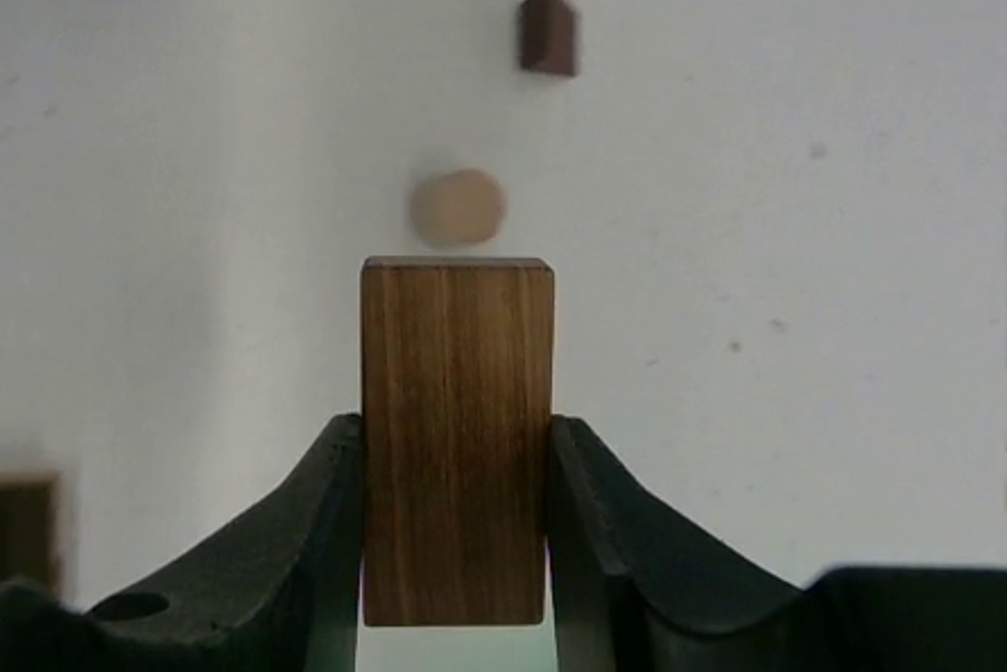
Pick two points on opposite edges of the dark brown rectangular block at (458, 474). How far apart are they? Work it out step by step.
Physical size ≈ 5.8 cm
Edge pixels: (458, 259), (458, 623)
Size in the image = 623 − 259 = 364 px
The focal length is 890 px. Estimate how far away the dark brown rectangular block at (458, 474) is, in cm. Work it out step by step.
Distance from the camera = focal length × physical size / size in the image = 890 × 5.8 / 364 = 14.2 cm
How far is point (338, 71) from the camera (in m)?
0.35
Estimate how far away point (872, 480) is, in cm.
44.2
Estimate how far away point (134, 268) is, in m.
0.33
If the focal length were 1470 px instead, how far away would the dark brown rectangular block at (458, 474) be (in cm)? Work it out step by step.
Distance from the camera = focal length × physical size / size in the image = 1470 × 5.8 / 364 = 23.4 cm
